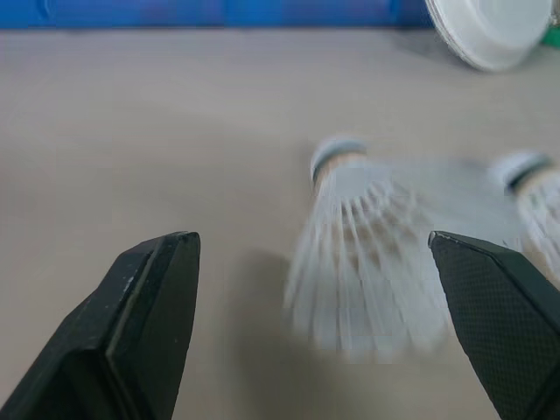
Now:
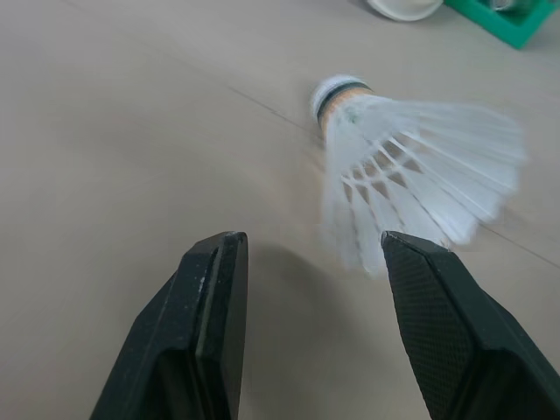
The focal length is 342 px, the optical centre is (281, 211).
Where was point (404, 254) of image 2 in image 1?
on the gripper
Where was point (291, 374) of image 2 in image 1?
out of view
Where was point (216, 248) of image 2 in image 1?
on the gripper
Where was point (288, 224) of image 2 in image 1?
hidden
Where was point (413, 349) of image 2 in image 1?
on the gripper
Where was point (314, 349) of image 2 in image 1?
out of view
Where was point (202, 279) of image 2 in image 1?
on the gripper
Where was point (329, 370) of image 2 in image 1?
out of view
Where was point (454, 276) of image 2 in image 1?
on the gripper
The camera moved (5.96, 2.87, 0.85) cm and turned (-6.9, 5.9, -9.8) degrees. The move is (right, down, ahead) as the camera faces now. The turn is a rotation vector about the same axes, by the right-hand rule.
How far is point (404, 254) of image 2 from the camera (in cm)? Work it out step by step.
In image 1: it moves with the camera, so can't triangulate
Estimated depth ≈ 8.7 cm
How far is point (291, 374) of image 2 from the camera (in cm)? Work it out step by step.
In image 1: out of view, so can't triangulate
Estimated depth ≈ 8.2 cm
